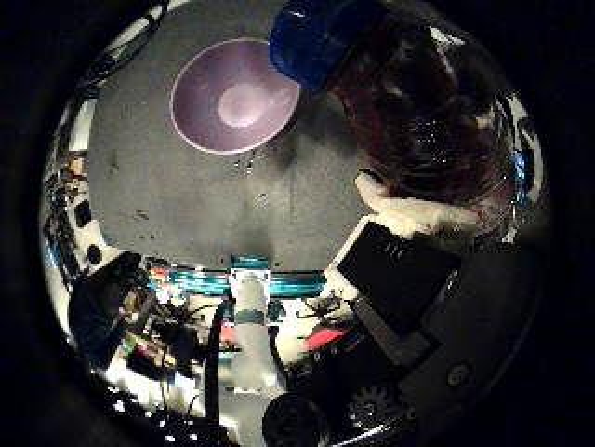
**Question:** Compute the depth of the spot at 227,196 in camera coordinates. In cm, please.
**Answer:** 24.8 cm

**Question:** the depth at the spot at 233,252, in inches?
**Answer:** 11.5 in

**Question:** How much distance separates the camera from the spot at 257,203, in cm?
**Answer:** 26.2 cm

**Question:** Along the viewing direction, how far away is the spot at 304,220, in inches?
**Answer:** 11.3 in

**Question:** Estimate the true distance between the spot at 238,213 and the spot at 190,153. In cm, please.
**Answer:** 14.8 cm

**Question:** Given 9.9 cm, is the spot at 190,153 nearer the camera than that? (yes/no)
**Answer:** No

